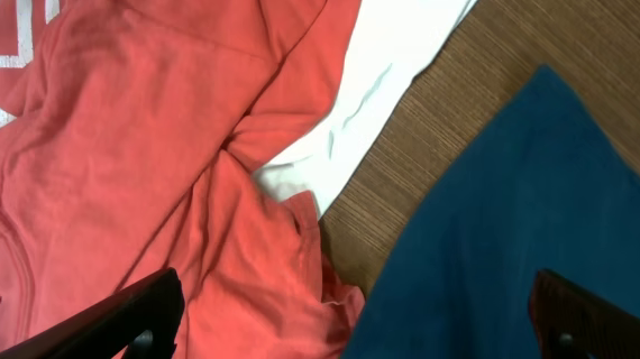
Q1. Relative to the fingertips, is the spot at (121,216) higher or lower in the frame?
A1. higher

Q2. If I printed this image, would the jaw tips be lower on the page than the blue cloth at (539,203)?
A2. yes

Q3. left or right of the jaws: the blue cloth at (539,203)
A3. right

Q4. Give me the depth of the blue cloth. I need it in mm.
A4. roughly 265 millimetres

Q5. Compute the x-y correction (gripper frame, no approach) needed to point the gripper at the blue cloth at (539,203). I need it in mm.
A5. right 134 millimetres, down 75 millimetres

